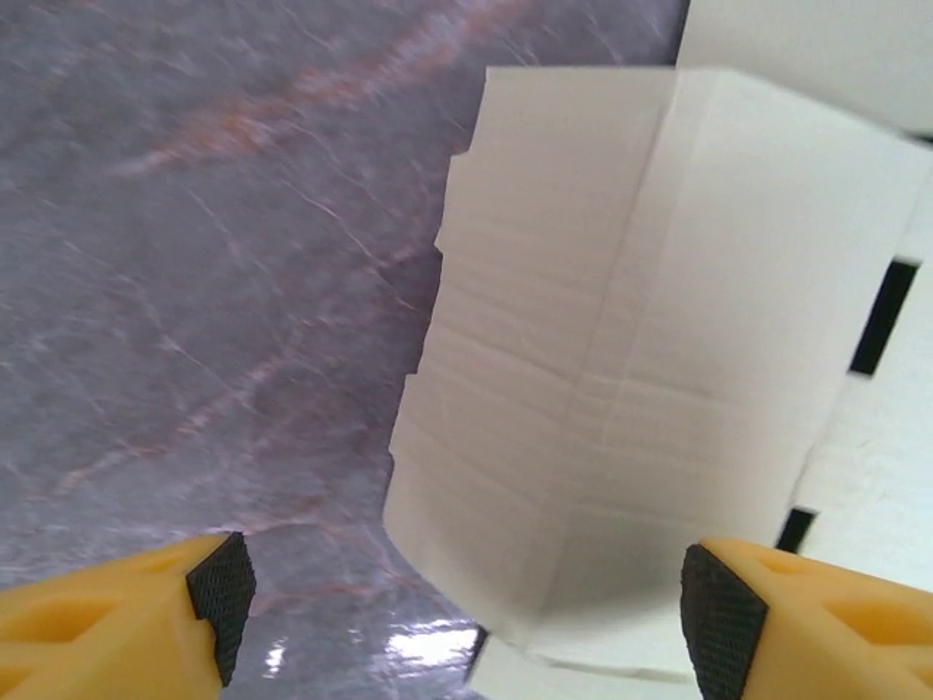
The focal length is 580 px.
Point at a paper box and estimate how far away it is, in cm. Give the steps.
Pixel: (668, 244)
Edges: (513, 647), (736, 72)
Apparent size = sqrt((736 - 513)**2 + (647 - 72)**2) = 617 px
Actual size ~ 10.1 cm
Distance from the camera = focal length * actual size / apparent size = 580 * 10.1 / 617 = 9.5 cm
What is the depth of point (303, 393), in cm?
12.3
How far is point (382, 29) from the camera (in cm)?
11.5
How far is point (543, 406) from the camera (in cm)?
9.5
